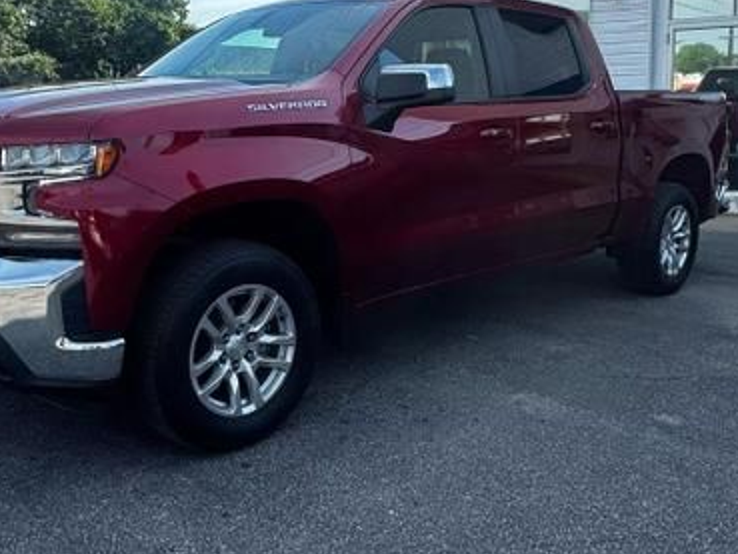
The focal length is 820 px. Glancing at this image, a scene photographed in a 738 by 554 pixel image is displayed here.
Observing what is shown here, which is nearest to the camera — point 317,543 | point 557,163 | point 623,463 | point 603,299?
point 317,543

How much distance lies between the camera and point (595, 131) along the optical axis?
4.95 meters

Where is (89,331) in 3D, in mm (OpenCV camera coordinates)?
(-967, 188, 2805)

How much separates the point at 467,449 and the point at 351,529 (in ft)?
2.51

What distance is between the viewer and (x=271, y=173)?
320 cm

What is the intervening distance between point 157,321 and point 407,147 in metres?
1.44

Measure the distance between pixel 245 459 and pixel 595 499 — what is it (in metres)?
1.29

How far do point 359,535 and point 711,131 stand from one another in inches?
181

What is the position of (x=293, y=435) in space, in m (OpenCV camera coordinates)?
(-0.32, 0.65, 3.49)

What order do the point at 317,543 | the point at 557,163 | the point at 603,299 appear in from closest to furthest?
1. the point at 317,543
2. the point at 557,163
3. the point at 603,299

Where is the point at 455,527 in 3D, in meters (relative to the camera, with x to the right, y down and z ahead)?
(0.28, 0.82, 2.82)

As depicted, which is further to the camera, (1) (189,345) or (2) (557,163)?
(2) (557,163)

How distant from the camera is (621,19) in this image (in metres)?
10.1

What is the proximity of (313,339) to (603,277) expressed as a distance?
3620mm

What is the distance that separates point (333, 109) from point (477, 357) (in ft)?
5.57

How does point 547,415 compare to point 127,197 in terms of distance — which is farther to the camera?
point 547,415

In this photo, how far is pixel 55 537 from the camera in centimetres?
270

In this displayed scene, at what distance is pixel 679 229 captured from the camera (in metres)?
5.99

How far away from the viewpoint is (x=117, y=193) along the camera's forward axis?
9.13 ft

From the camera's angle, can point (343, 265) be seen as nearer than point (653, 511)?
No

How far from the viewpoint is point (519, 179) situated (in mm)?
4417

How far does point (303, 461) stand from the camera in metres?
3.26

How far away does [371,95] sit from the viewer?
142 inches
